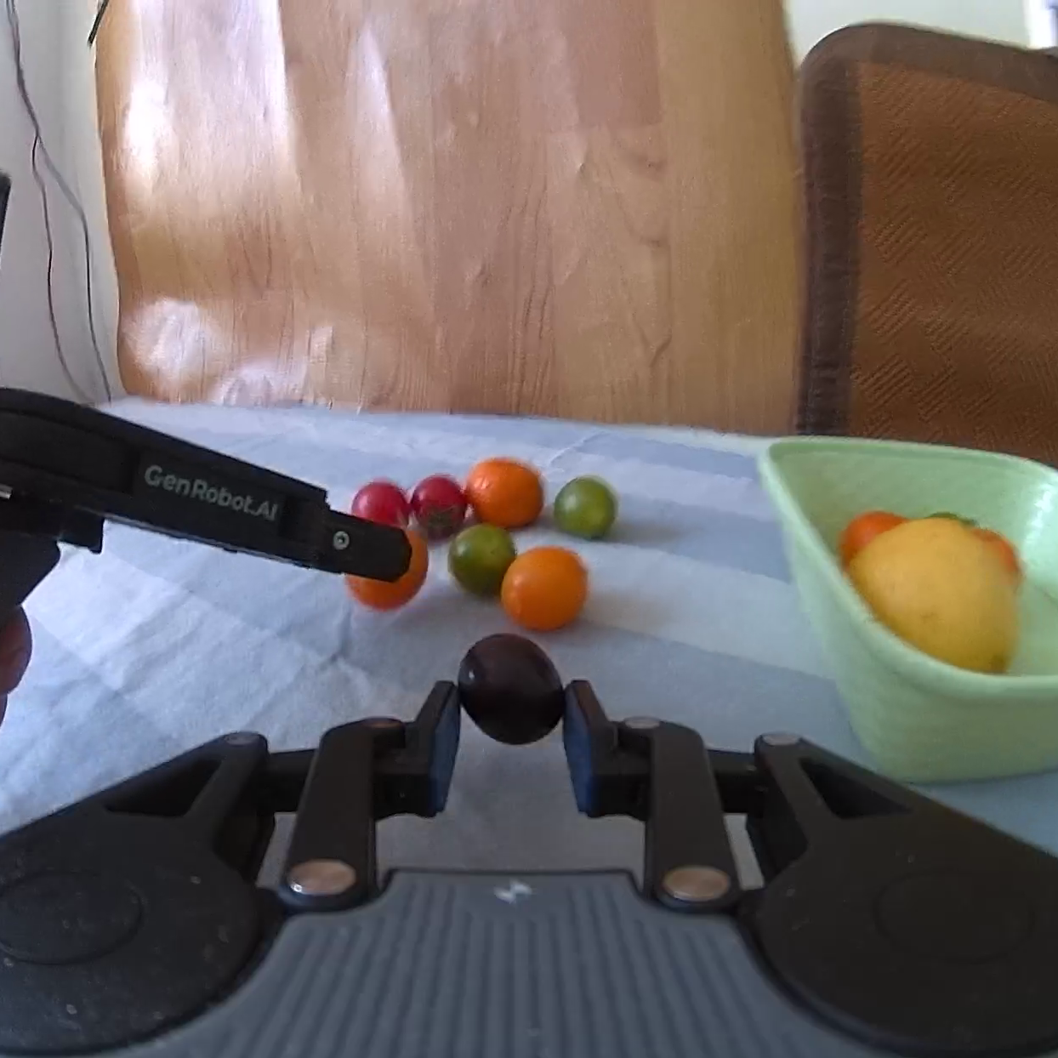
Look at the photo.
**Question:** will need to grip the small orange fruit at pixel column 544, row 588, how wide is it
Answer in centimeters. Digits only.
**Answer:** 3.1

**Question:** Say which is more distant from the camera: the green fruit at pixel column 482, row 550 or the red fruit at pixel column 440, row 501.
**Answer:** red fruit

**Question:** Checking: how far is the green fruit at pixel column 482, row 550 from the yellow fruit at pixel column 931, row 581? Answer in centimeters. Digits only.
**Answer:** 16.2

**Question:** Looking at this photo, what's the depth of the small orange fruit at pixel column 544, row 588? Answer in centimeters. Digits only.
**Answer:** 22.2

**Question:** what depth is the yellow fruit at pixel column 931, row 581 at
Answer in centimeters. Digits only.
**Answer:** 14.6

